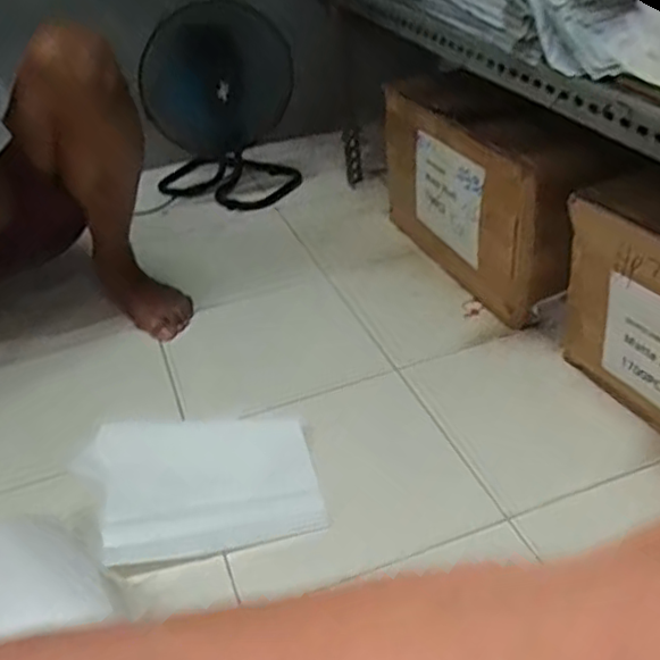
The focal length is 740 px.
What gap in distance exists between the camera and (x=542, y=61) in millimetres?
846

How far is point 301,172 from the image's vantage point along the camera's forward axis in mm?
1700

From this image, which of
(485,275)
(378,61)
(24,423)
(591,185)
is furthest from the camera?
(378,61)

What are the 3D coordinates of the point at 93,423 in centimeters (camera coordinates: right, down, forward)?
(-31.8, 12.5, 99.1)

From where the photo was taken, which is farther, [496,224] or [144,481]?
[496,224]

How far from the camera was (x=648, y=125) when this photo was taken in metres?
0.706

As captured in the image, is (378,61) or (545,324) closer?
(545,324)

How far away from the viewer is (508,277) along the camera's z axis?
1.070 m

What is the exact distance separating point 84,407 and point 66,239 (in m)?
0.439

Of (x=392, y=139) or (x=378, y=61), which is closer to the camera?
(x=392, y=139)

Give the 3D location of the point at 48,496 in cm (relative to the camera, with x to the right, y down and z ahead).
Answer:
(-35.5, 21.0, 92.7)

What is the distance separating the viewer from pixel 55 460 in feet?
3.155

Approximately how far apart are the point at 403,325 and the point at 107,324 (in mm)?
503

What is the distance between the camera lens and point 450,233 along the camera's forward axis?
3.985 ft

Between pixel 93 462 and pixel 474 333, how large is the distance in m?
0.571

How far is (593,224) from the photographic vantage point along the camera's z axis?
0.888 metres

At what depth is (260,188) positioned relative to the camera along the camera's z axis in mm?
1690

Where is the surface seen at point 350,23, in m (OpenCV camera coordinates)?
(0.041, -0.607, 1.470)

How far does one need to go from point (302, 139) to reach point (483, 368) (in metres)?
0.867

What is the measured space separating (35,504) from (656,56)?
0.867 metres

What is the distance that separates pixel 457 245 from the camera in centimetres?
122.2

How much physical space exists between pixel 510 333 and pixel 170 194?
3.064ft

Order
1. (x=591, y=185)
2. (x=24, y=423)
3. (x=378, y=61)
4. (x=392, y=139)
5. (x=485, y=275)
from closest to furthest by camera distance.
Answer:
1. (x=591, y=185)
2. (x=24, y=423)
3. (x=485, y=275)
4. (x=392, y=139)
5. (x=378, y=61)
